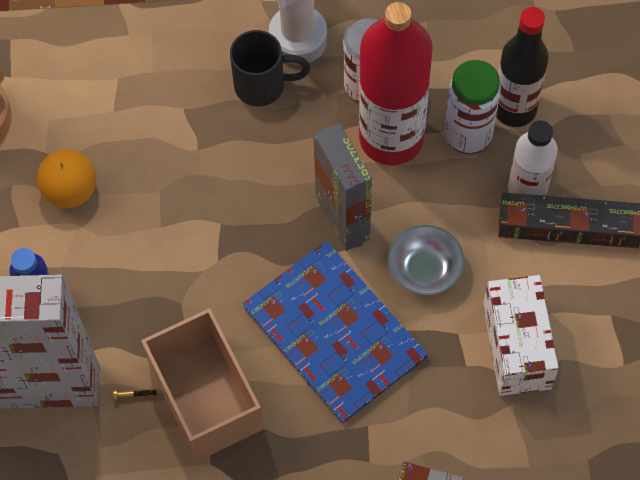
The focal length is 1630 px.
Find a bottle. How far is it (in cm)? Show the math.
Position in the image: (533, 160)
Edge pixels: (514, 154), (554, 162)
Size in the image = √((554 − 514)² + (162 − 154)²) = 41 px
Real size ≈ 5.1 cm
Distance = focal length × real size ÷ size in the image = 1630 × 5.1 ÷ 41 = 202.8 cm
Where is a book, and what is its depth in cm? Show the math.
Position in the image: (335, 331)
Edge pixels: (285, 271), (385, 389)
Size in the image = √((385 − 285)² + (389 − 271)²) = 155 px
Real size ≈ 20.3 cm
Distance = focal length × real size ÷ size in the image = 1630 × 20.3 ÷ 155 = 213.5 cm
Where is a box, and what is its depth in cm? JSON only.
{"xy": [342, 186], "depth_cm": 196.6}
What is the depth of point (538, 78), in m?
2.087
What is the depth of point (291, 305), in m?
2.083
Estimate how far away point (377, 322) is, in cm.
207.2
